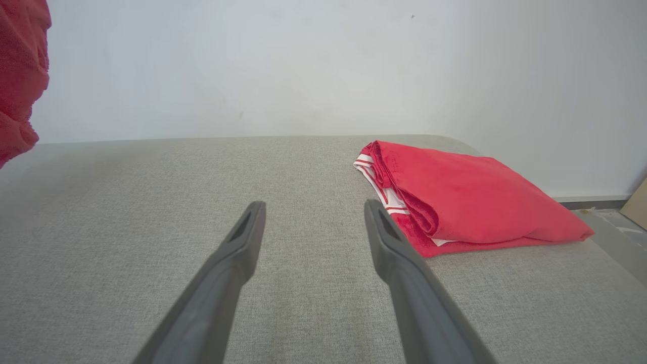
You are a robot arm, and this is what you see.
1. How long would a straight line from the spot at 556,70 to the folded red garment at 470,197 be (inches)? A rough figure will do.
24 in.
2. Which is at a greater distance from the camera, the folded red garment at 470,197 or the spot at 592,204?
The spot at 592,204.
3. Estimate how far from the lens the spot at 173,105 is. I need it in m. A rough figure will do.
0.57 m.
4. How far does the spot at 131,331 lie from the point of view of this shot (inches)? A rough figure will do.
7 in.
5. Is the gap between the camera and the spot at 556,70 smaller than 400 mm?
No.
